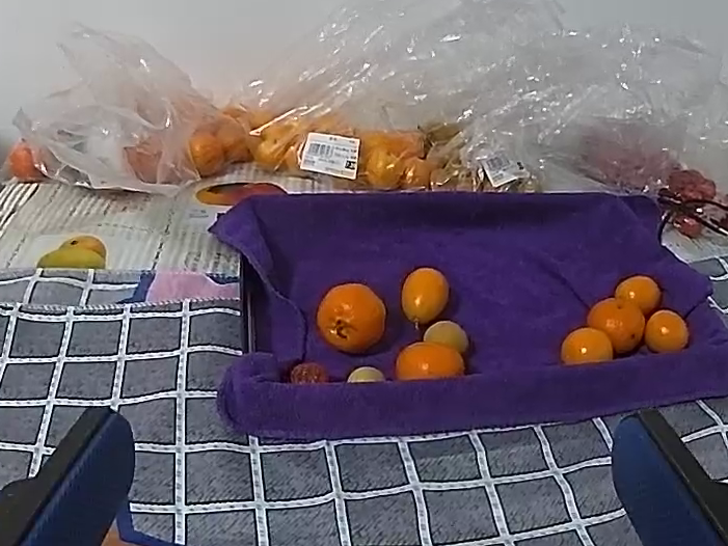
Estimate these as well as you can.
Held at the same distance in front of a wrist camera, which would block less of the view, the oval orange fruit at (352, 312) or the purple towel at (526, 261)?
The oval orange fruit.

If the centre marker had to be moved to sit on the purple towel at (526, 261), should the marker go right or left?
Right.

